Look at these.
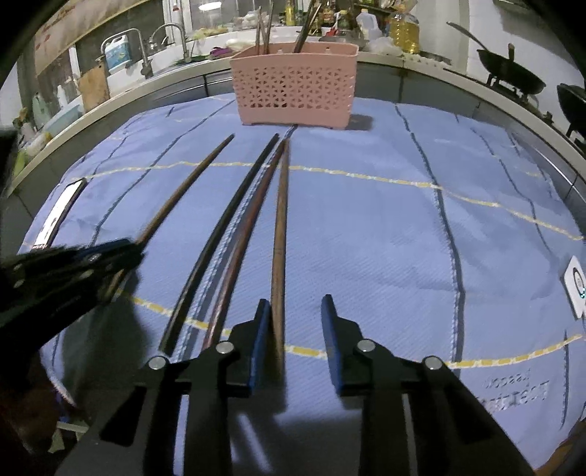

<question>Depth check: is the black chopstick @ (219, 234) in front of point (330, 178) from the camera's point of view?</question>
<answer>yes</answer>
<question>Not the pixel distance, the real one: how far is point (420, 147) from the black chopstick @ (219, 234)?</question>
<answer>25.0 centimeters</answer>
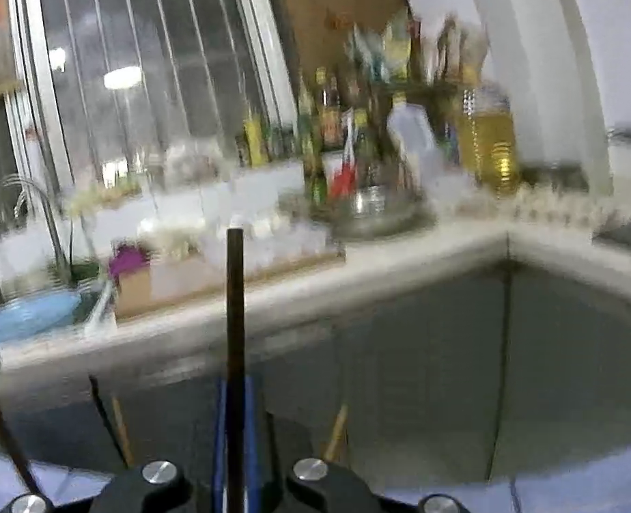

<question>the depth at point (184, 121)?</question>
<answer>121.2 centimeters</answer>
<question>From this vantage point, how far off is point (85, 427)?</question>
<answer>52.1 centimeters</answer>
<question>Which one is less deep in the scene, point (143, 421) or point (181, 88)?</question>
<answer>point (143, 421)</answer>
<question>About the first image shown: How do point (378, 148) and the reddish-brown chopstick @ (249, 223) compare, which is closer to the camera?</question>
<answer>the reddish-brown chopstick @ (249, 223)</answer>
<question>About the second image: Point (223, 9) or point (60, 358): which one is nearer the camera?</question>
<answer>point (60, 358)</answer>
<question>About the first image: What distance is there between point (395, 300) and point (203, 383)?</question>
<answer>11.1 centimeters</answer>
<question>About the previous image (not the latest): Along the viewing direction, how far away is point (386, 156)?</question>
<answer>20.9 centimeters</answer>
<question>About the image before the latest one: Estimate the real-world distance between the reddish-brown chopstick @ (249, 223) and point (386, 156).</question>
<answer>15.9 centimeters</answer>
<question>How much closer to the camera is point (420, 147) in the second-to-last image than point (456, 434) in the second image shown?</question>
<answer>53.9 centimeters</answer>
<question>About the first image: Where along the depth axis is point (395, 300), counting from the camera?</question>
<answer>12.3 centimeters</answer>
